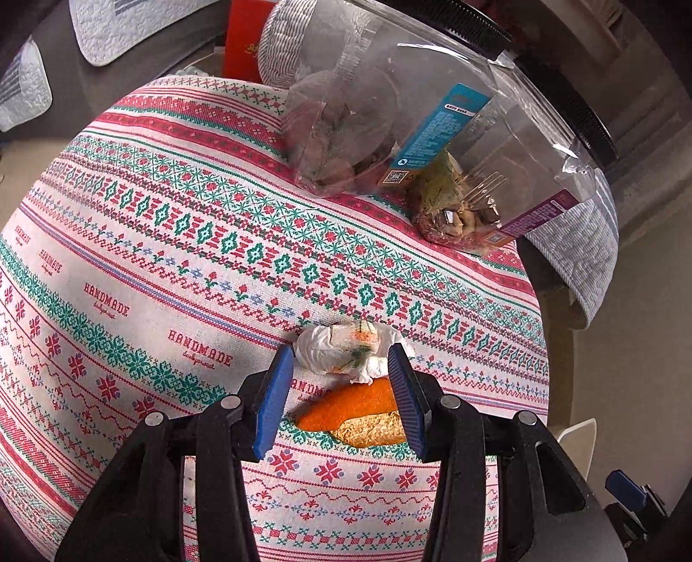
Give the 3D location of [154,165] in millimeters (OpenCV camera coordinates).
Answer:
(-129, -83, 135)

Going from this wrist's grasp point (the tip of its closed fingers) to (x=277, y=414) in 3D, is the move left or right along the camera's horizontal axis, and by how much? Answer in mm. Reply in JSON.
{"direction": "left", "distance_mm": 23}

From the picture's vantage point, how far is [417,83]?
0.096 metres

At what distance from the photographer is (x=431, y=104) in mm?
108

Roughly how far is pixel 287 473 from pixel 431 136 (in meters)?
0.207

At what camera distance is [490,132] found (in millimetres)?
119

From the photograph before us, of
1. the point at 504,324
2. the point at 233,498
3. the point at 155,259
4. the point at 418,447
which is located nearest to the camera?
the point at 233,498

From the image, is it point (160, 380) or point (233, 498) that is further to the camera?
point (160, 380)

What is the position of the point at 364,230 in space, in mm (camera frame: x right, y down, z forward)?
(16, -37, 173)

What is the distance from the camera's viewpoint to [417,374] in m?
0.093

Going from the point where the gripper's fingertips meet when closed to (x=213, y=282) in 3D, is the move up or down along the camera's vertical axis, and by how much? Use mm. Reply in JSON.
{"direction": "up", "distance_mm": 36}

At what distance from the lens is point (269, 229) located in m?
0.153

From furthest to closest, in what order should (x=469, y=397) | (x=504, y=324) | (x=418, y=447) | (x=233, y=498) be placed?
(x=504, y=324), (x=469, y=397), (x=418, y=447), (x=233, y=498)

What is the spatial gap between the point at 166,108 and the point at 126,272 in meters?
0.148

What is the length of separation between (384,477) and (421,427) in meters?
0.093

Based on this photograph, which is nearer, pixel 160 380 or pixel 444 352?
pixel 160 380

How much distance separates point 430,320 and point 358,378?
0.066m

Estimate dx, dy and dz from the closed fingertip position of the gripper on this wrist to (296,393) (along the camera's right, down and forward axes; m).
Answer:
(-0.024, 0.023, 0.001)

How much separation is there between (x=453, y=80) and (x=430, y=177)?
0.289 feet

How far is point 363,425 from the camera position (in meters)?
0.135

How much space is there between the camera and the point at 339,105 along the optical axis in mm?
113

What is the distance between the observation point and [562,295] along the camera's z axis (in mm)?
325

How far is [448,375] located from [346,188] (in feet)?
0.481

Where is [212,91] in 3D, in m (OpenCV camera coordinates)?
(-0.113, -0.172, 0.167)

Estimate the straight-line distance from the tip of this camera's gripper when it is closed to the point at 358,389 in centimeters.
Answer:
2.4

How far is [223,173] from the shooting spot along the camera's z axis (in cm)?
15.1
